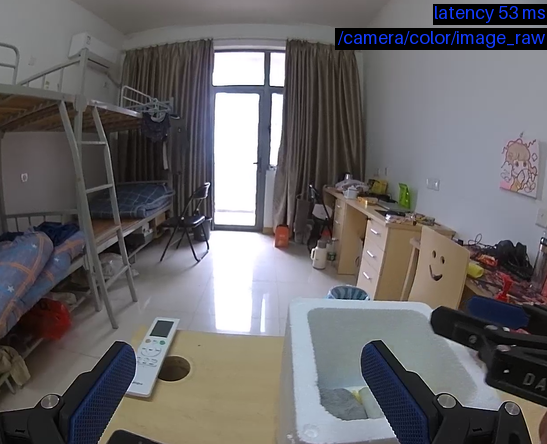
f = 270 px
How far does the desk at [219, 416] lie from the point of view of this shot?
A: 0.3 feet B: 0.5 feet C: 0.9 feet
C: 0.9 feet
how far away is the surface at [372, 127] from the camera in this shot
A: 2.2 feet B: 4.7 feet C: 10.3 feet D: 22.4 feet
C: 10.3 feet
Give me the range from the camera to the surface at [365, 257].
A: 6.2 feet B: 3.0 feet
A: 6.2 feet
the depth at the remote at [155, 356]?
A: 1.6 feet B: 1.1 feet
B: 1.1 feet
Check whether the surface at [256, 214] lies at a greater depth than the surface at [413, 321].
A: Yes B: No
A: Yes
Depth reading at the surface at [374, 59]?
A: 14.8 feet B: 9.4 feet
B: 9.4 feet
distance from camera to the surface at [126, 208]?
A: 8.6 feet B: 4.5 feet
A: 8.6 feet
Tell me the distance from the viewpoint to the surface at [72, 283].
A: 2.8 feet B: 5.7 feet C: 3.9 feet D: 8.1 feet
B: 5.7 feet
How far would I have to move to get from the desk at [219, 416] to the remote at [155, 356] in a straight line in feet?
0.5 feet.
